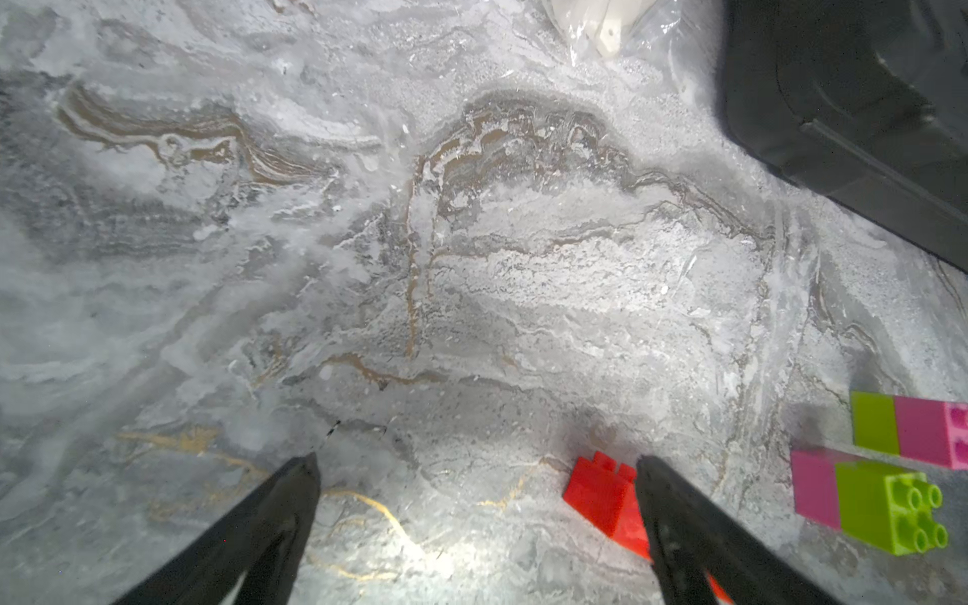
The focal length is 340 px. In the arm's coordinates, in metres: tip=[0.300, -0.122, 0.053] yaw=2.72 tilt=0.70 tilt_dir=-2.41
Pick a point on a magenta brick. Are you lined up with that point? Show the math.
Magenta brick: at (811, 463)
Spot straight below the gripper: (441, 438)
Error right in the image ~ 0.203 m
Error up in the image ~ -0.026 m
Image right, in the arm's axes = (cos(yaw), sin(yaw)) = (cos(2.72), sin(2.72)) = (-0.912, 0.409)
Image up, in the arm's axes = (-sin(yaw), cos(yaw)) = (-0.409, -0.912)
Move = error right * image right + error up * image up = 0.203 * (-0.912, 0.409) + (-0.026) * (-0.409, -0.912) = (-0.175, 0.107) m
Target = tip + move = (0.300, -0.122) + (-0.175, 0.107) = (0.125, -0.015) m
Length of the move = sqrt((-0.175)**2 + 0.107**2) = 0.205 m
Lined up (within 0.02 m)? 0.205 >= 0.02, so no
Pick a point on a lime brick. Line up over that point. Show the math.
Lime brick: at (875, 421)
Spot straight below the gripper: (441, 438)
Error right in the image ~ 0.261 m
Error up in the image ~ -0.009 m (measured in the arm's xy plane; from this camera angle, the point appears above the landing spot)
Image right, in the arm's axes = (cos(yaw), sin(yaw)) = (cos(2.72), sin(2.72)) = (-0.912, 0.409)
Image up, in the arm's axes = (-sin(yaw), cos(yaw)) = (-0.409, -0.912)
Move = error right * image right + error up * image up = 0.261 * (-0.912, 0.409) + (-0.009) * (-0.409, -0.912) = (-0.234, 0.115) m
Target = tip + move = (0.300, -0.122) + (-0.234, 0.115) = (0.066, -0.007) m
Length of the move = sqrt((-0.234)**2 + 0.115**2) = 0.261 m
Lined up before moving (within 0.02 m)? 0.261 >= 0.02, so no
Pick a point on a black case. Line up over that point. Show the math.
Black case: at (845, 91)
Spot straight below the gripper: (441, 438)
Error right in the image ~ 0.172 m
Error up in the image ~ 0.141 m
Image right, in the arm's axes = (cos(yaw), sin(yaw)) = (cos(2.72), sin(2.72)) = (-0.912, 0.409)
Image up, in the arm's axes = (-sin(yaw), cos(yaw)) = (-0.409, -0.912)
Move = error right * image right + error up * image up = 0.172 * (-0.912, 0.409) + 0.141 * (-0.409, -0.912) = (-0.215, -0.058) m
Target = tip + move = (0.300, -0.122) + (-0.215, -0.058) = (0.085, -0.180) m
Length of the move = sqrt((-0.215)**2 + (-0.058)**2) = 0.223 m
Lined up before moving (within 0.02 m)? 0.223 >= 0.02, so no
